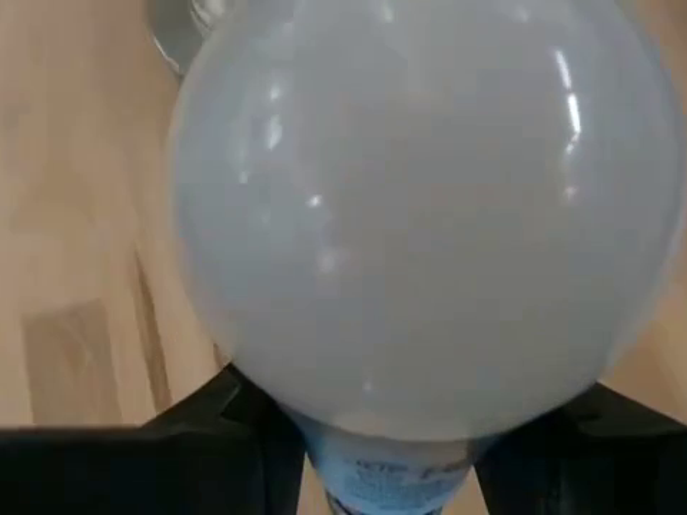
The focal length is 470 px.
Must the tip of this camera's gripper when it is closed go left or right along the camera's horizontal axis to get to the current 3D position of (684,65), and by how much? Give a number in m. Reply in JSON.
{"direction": "right", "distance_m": 0.170}

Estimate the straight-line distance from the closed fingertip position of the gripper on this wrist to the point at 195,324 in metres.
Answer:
0.146

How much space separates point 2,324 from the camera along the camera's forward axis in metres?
0.235

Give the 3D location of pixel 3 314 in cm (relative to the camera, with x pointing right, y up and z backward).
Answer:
(-17.7, -2.9, -23.6)

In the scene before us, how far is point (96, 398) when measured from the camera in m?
0.222

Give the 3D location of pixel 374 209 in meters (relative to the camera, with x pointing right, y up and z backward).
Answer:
(0.004, 0.006, -0.053)

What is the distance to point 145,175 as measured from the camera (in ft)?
0.826

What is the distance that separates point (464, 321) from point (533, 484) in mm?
33

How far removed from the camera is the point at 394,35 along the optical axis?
0.053 meters

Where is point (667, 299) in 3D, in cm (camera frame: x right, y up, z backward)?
(14.9, -1.9, -21.3)

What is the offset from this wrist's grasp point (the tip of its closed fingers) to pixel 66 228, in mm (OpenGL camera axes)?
(-159, 34, -137)

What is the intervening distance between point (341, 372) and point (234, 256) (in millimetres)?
20

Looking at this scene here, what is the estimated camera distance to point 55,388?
22.4cm

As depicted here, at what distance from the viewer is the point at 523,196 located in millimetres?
52

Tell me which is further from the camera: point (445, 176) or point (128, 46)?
point (128, 46)

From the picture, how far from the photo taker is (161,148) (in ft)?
0.837

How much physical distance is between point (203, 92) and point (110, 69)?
264mm

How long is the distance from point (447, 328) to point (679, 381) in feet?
0.682

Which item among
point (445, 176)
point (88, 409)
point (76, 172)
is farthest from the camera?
point (76, 172)

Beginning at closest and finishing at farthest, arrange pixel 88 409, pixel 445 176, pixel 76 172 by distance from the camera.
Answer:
pixel 445 176, pixel 88 409, pixel 76 172

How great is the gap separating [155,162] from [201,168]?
217 mm

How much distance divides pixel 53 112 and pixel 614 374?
0.330 meters

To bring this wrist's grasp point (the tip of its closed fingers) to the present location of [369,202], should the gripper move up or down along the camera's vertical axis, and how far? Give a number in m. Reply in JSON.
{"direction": "up", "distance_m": 0.024}

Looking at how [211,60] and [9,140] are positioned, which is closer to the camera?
[211,60]

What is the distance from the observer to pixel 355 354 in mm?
56

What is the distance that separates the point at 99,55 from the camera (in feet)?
0.913

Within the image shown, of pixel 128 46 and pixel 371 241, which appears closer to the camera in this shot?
pixel 371 241
